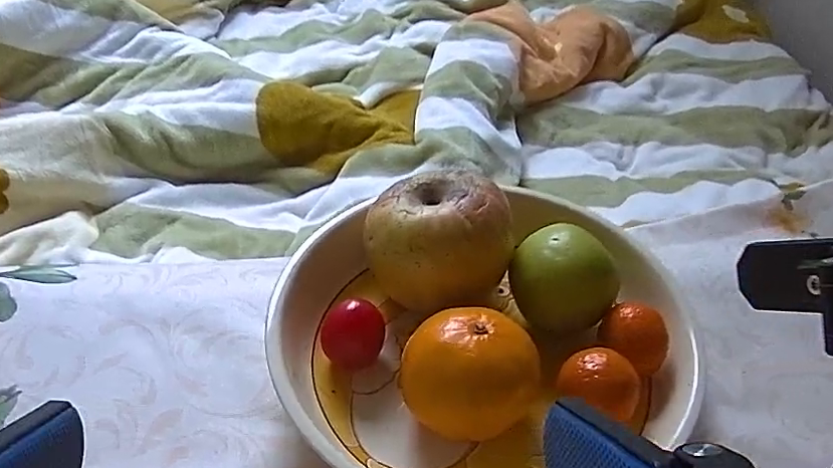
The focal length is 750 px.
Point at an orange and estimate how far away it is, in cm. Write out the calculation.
Pixel: (471, 368)
Endpoints: (399, 374), (541, 374)
Apparent size = 541 - 399 = 142 px
Actual size ≈ 5.7 cm
Depth = focal length × actual size / apparent size = 750 × 5.7 / 142 = 30.1 cm
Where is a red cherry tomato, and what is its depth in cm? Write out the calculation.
Pixel: (354, 326)
Endpoints: (352, 299), (352, 370)
Apparent size = 370 - 299 = 71 px
Actual size ≈ 3.1 cm
Depth = focal length × actual size / apparent size = 750 × 3.1 / 71 = 32.7 cm
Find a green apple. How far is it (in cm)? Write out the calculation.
Pixel: (561, 272)
Endpoints: (540, 229), (585, 327)
Apparent size = √((585 - 540)² + (327 - 229)²) = 108 px
Actual size ≈ 4.9 cm
Depth = focal length × actual size / apparent size = 750 × 4.9 / 108 = 34.0 cm
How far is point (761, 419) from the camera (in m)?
0.304
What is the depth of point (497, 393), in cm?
28.0
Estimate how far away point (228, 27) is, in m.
1.009
